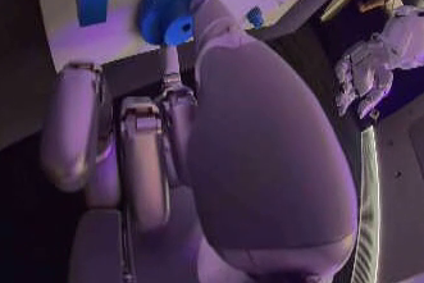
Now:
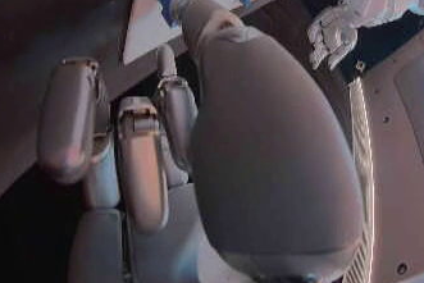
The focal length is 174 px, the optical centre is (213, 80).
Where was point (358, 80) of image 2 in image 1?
[371, 128]
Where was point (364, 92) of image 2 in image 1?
[376, 143]
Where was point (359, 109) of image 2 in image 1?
[370, 160]
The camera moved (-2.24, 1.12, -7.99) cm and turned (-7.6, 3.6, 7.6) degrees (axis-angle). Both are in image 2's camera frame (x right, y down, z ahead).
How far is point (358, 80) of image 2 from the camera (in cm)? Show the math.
Match in image 1: (371, 128)
Lens distortion: too large to triangulate
Depth by eye ~ 225.2 cm
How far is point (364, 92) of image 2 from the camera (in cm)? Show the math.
Match in image 1: (376, 143)
Lens distortion: too large to triangulate
Depth by eye ~ 197.0 cm
